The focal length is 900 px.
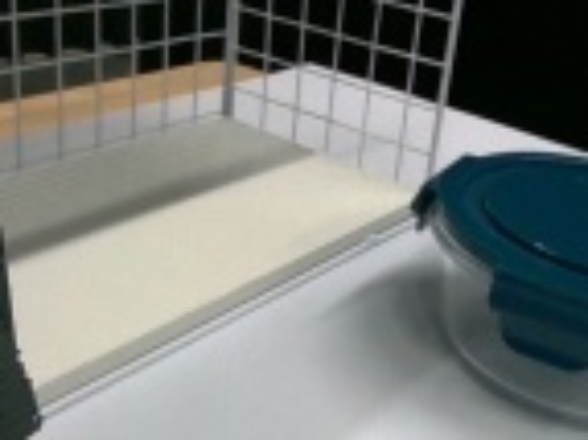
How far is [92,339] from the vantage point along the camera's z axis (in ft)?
1.132

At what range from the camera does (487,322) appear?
0.396 meters

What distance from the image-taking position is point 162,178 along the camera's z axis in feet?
1.584

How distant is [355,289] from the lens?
16.76 inches

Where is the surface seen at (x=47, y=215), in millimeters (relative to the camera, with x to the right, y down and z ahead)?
(-115, -2, 430)

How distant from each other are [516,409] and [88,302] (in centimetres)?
17.6

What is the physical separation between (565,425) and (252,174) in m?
0.228

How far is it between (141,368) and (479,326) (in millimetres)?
148

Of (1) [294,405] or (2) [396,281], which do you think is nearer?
(1) [294,405]

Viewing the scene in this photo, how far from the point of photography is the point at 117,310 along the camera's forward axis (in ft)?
1.195

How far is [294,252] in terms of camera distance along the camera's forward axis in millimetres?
423

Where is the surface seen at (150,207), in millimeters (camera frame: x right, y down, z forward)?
(-70, -6, 450)

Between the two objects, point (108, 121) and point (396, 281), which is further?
point (108, 121)

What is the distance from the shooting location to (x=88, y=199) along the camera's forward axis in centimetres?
45.0

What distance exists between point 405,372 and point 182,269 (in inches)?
4.25

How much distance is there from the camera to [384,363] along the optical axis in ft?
1.217

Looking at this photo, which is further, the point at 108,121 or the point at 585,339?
the point at 108,121

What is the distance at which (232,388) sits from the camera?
0.346 metres

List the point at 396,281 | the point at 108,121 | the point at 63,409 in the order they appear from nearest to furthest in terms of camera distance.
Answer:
the point at 63,409
the point at 396,281
the point at 108,121

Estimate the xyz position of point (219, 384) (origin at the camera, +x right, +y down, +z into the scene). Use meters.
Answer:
(-0.028, 0.063, 0.347)

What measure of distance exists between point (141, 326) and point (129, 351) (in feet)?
0.041

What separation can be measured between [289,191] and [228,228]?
0.194ft

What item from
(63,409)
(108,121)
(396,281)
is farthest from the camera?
(108,121)
